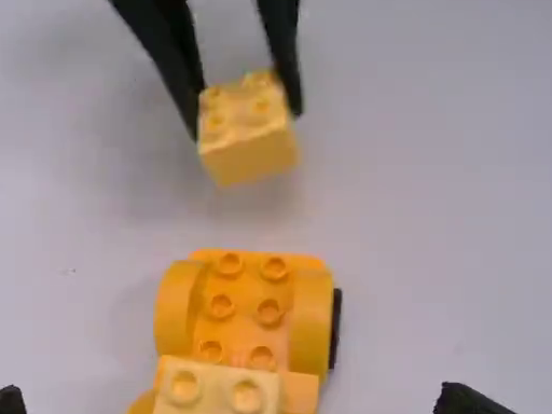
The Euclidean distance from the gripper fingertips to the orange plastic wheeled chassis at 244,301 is 2 inches.
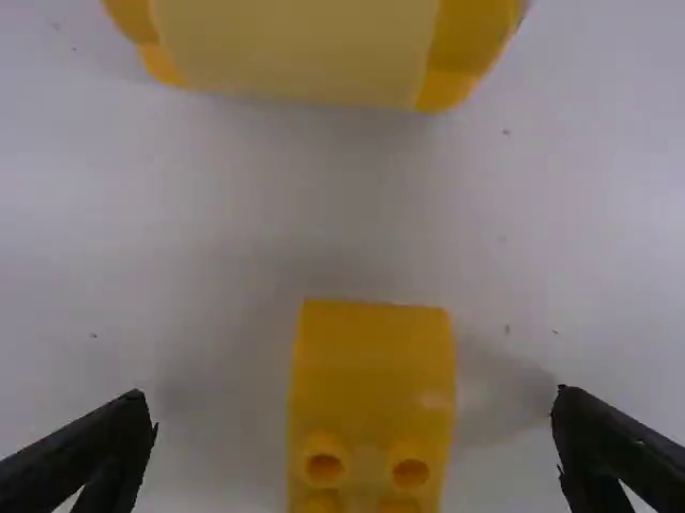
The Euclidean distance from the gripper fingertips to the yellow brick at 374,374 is 1 inch.
